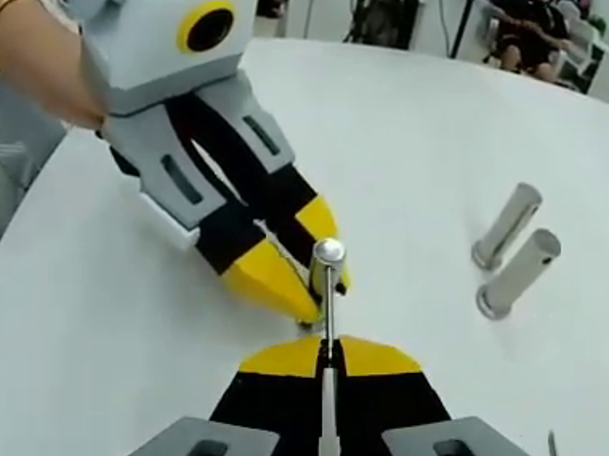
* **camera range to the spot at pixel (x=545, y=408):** 5.6in.
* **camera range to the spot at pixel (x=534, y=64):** 65.5in.
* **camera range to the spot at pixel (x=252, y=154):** 6.3in.
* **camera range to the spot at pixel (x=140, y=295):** 7.0in.
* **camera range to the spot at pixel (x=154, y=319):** 6.7in.
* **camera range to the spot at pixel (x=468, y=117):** 14.0in.
